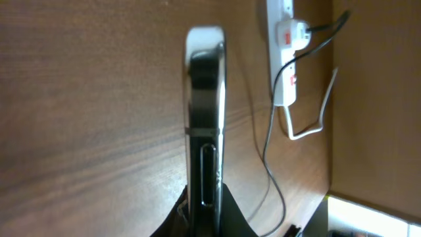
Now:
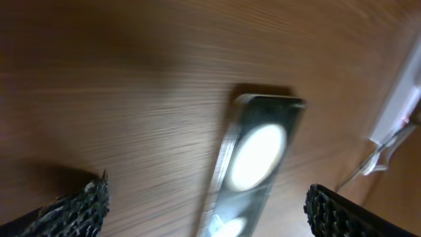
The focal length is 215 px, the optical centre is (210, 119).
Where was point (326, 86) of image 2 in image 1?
[164, 67]
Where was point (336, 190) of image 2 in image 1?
[262, 160]
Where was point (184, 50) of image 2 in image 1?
out of view
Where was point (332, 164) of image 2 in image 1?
[232, 135]
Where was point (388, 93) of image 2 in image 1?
[263, 64]
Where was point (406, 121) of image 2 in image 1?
[295, 82]
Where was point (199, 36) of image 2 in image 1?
out of view
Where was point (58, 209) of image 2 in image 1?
on the gripper
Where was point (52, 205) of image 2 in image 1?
on the gripper
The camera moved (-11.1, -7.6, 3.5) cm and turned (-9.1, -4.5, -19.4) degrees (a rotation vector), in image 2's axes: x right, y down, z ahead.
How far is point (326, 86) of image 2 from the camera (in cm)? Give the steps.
Match in image 1: (164, 67)
Lens distortion: small
With the camera's turn undone = (164, 67) rotated by (9.1, 4.5, 19.4) degrees = (206, 20)
Parallax in x = 206 - 326 = -120 px
Pixels from centre = 206 - 210 = -4 px
Depth = (focal length * move right - pixels from centre * move ahead) / parallax = (215 * (-11.1) - (-4) * 3.5) / (-120) = (-2386.5 - (-14)) / (-120) = -2372.5 / (-120) = 19.8 cm
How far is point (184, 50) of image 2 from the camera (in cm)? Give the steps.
Match in image 1: out of view, so can't triangulate
Depth by eye: about 9.9 cm
